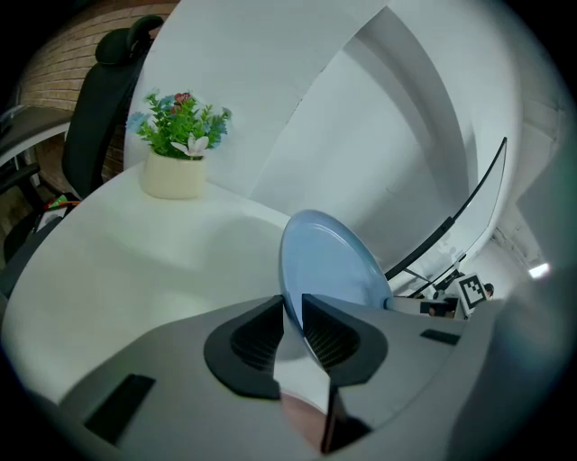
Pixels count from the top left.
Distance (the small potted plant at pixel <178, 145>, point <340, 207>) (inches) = 25.2
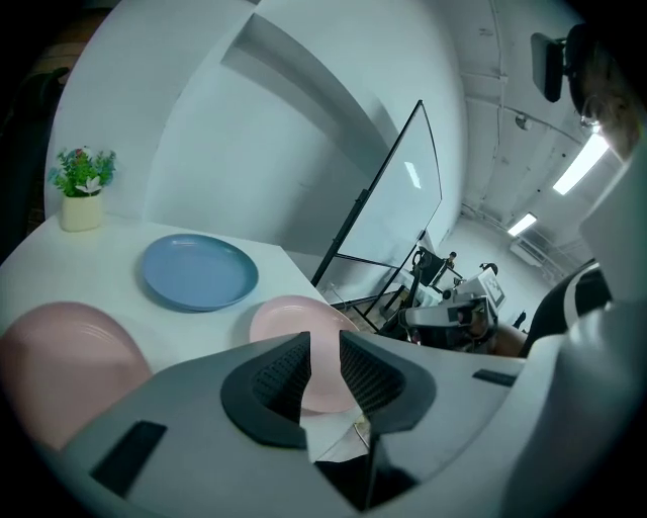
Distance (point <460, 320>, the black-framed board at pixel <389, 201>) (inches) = 28.9
